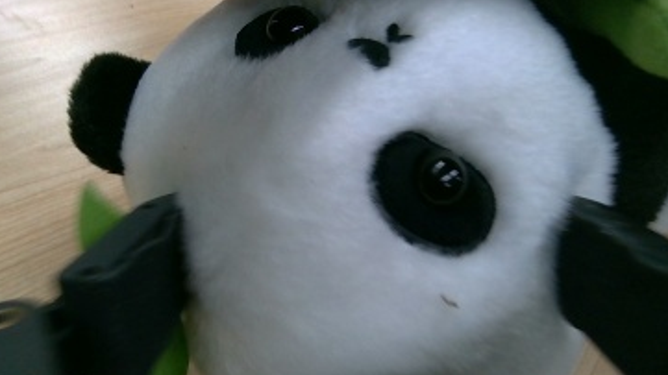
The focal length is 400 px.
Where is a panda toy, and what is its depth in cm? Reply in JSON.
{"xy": [382, 128], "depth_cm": 7.2}
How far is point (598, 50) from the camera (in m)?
0.091
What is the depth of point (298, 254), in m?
0.073
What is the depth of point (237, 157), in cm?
7.9
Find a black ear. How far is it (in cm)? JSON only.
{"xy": [111, 72], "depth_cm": 11.4}
